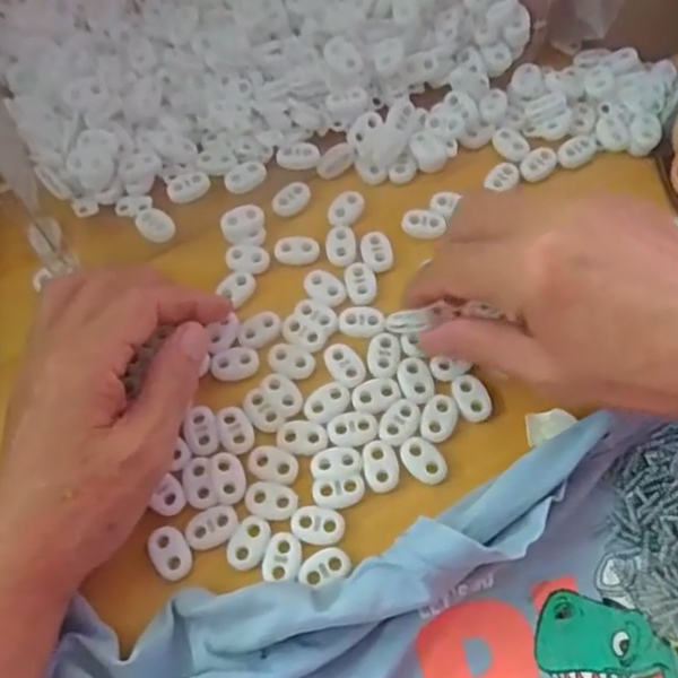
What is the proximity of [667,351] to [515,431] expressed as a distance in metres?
0.093

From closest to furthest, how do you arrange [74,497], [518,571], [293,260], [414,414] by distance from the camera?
[74,497], [518,571], [414,414], [293,260]

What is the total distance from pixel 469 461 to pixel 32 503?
17.9cm

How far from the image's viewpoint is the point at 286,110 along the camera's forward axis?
0.370 m

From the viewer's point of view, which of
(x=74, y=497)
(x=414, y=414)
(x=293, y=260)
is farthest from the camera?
(x=293, y=260)

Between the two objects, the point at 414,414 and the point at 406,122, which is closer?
the point at 414,414

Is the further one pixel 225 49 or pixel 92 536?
pixel 225 49

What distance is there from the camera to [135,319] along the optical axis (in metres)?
0.280

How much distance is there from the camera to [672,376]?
0.231 metres

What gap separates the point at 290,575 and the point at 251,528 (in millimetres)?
26

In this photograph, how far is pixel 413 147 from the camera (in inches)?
14.57

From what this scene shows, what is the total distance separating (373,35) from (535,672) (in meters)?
0.317

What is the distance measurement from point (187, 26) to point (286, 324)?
172mm

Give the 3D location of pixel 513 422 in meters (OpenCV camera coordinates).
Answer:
(0.079, 0.038, 0.312)

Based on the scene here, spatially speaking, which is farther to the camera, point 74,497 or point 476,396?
point 476,396

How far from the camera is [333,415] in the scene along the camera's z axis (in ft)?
1.028

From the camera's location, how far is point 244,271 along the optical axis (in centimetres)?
34.6

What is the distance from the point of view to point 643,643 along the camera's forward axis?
0.889 ft

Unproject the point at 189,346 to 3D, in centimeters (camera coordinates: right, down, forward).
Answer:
(-6.5, 0.3, 30.0)

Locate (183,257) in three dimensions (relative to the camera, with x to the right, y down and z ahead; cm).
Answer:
(-8.3, -4.4, 36.7)

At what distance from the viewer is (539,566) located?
0.285 meters

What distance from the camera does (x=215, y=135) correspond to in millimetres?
371

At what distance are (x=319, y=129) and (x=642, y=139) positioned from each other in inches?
6.77
